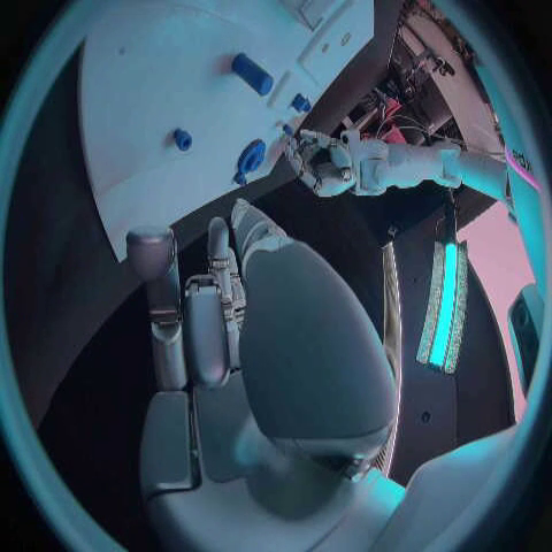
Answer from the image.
<question>Say whether pixel (253,113) sits closer to the lens than pixel (204,211) does. (Y/N)</question>
<answer>Y</answer>
<question>Say whether pixel (291,112) sits closer to the lens than pixel (277,142) does. (Y/N)</question>
<answer>Y</answer>
<question>Say whether pixel (298,105) sits closer to the lens than pixel (208,109) does. (Y/N)</question>
<answer>N</answer>
<question>How far away does pixel (212,190) sit from the point where this was shot?</question>
<answer>240 mm</answer>
